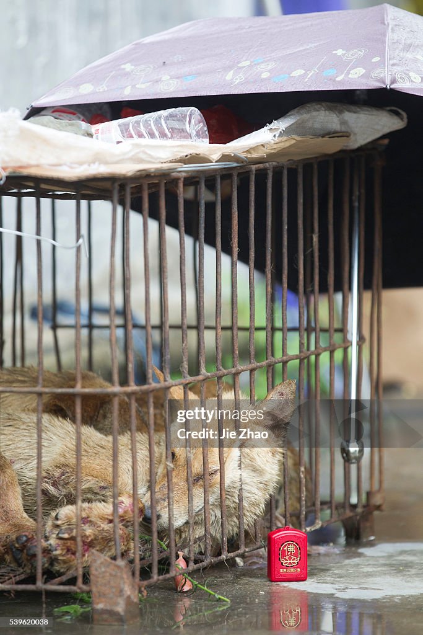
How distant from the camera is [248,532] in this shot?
4.12 meters

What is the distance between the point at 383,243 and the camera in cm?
512

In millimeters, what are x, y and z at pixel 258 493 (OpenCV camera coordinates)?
(229, 857, 3828)

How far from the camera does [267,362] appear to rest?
3.64 metres

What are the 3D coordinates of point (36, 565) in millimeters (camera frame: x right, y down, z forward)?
(-677, 959, 3051)

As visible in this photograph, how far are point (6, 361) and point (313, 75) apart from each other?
5.22 m

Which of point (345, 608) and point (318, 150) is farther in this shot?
point (318, 150)

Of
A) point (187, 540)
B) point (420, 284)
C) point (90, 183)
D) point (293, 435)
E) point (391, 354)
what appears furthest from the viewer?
point (391, 354)

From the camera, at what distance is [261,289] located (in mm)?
4910

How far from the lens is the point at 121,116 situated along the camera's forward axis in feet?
14.0

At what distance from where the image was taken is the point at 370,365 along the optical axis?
182 inches

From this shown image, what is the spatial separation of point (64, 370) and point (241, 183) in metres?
1.48

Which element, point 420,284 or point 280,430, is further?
point 420,284

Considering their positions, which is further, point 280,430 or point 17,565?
point 280,430

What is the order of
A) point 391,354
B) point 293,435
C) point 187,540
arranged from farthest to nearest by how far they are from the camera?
point 391,354
point 293,435
point 187,540

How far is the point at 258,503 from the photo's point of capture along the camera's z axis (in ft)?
12.6

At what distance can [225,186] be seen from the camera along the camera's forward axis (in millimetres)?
4512

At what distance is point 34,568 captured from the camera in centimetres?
317

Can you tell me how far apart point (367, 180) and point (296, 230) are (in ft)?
2.44

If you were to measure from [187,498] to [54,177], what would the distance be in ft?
5.00

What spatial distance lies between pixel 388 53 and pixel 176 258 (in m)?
4.25

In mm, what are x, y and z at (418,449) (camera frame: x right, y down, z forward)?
(1985, 1259, 7527)

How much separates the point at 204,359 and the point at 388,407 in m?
6.03
